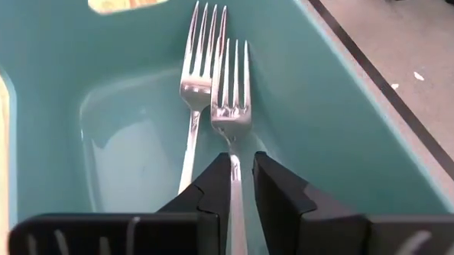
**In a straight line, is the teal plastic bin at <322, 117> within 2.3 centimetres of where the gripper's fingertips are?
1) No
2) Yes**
1)

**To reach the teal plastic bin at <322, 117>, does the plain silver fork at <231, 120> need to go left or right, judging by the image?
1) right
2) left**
1)

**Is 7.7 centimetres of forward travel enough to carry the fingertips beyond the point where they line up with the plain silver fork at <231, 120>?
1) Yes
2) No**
1)

